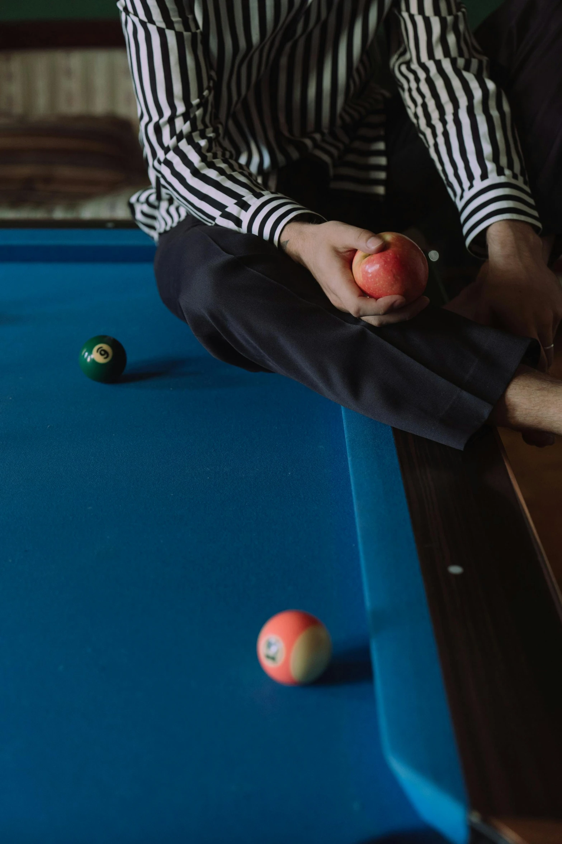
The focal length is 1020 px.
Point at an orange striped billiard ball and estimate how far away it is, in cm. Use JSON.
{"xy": [294, 647], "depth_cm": 78.2}
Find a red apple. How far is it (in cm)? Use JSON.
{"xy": [392, 268], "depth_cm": 101.8}
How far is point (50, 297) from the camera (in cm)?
146.5
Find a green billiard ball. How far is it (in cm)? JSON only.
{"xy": [103, 359], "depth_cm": 117.2}
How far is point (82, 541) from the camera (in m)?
0.93
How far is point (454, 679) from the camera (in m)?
0.76
